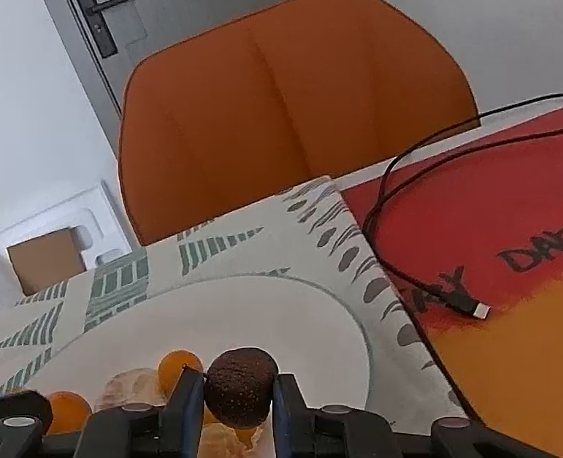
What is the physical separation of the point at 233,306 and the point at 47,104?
4.865 feet

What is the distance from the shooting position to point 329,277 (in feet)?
1.12

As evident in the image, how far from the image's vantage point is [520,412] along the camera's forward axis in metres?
0.21

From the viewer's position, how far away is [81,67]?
4.973ft

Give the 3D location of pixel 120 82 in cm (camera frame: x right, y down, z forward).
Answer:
(-47.9, -44.5, 155.9)

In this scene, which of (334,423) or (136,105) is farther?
(136,105)

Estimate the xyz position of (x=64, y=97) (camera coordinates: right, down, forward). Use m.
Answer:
(-0.657, -0.410, 1.547)

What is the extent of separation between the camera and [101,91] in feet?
5.10

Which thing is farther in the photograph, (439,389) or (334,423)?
(439,389)

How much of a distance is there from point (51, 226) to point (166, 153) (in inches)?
44.81

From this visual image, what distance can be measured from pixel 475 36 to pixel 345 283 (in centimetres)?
93.2

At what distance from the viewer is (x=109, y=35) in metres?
1.50

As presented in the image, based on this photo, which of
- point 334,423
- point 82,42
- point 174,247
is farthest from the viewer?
point 82,42

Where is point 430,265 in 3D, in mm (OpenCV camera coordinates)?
(94, 22, 336)

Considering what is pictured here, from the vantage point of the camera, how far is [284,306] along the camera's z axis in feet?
0.93

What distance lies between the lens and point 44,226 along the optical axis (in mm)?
1646

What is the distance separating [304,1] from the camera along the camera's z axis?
0.74 metres

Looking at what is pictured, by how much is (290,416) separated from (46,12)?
166.3cm

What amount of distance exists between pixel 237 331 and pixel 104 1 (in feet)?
4.81

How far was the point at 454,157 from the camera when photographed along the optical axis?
456 mm

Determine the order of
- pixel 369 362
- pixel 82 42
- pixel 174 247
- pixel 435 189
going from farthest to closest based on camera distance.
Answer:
1. pixel 82 42
2. pixel 174 247
3. pixel 435 189
4. pixel 369 362

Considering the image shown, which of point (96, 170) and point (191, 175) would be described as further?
point (96, 170)

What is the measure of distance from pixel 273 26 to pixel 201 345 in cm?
56.7
